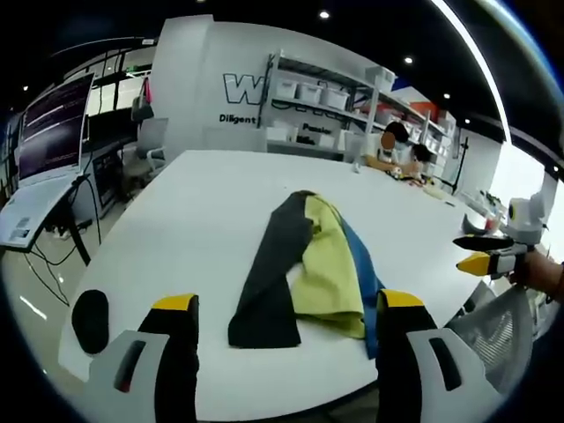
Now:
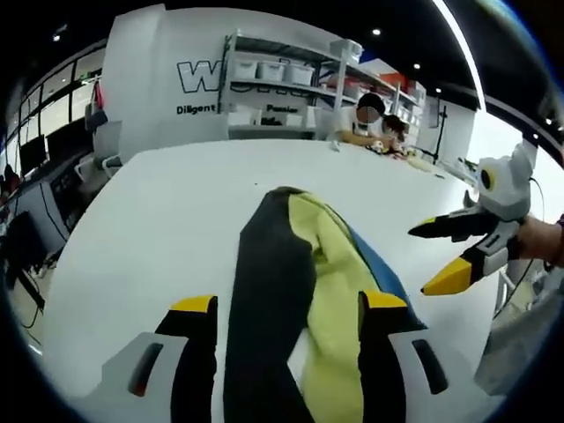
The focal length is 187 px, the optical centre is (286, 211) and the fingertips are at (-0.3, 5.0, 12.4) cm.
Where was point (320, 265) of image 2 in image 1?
[316, 234]
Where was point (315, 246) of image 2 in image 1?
[315, 223]
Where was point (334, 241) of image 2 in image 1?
[328, 223]
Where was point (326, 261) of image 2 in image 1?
[320, 232]
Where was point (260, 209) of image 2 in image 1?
[286, 202]
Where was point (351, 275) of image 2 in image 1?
[335, 241]
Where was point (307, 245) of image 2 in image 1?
[310, 221]
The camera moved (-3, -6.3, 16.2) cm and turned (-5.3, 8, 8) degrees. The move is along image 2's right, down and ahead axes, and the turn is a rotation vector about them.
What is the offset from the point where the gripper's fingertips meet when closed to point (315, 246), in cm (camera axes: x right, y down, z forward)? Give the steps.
In image 1: (315, 223)
Lens distortion: small
With the camera's turn undone = (315, 223) rotated by (5.3, -8, -8) degrees = (289, 203)
Shift in y = 203 - 246 = -43 px
Pixels from centre = 203 - 211 = -8 px
Depth = (focal length * move down - pixels from centre * move ahead) / shift = (187 * (-6.3) - (-8) * 16.2) / (-43) = (-1178.1 - (-129.6)) / (-43) = -1048.5 / (-43) = 24.4 cm
Right of the camera = (x - centre x) * depth / focal length = (315 - 286) * 24.4 / 187 = 3.8 cm
Down from the camera = (y - centre y) * depth / focal length = (246 - 211) * 24.4 / 187 = 4.6 cm
From the fingertips = (right, down, depth) - fingertips = (3.8, 4.6, 24.4) - (-0.3, 5.0, 12.4) = (4.1, -0.4, 12.0) cm
Would the fingertips close on that exact spot? no
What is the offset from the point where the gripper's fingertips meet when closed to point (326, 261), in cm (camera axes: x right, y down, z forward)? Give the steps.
In image 1: (320, 232)
Lens distortion: small
With the camera's turn undone = (320, 232) rotated by (5.3, -8, -8) degrees = (295, 211)
Shift in y = 211 - 261 = -50 px
Pixels from centre = 211 - 211 = 0 px
Depth = (focal length * move down - pixels from centre * move ahead) / shift = (187 * (-6.3) - 0 * 16.2) / (-50) = (-1178.1 - 0) / (-50) = -1178.1 / (-50) = 23.6 cm
Right of the camera ≈ 5.3 cm
Down from the camera ≈ 6.6 cm
From the fingertips = (right, down, depth) - fingertips = (5.3, 6.6, 23.6) - (-0.3, 5.0, 12.4) = (5.6, 1.6, 11.2) cm
Would the fingertips close on that exact spot? no
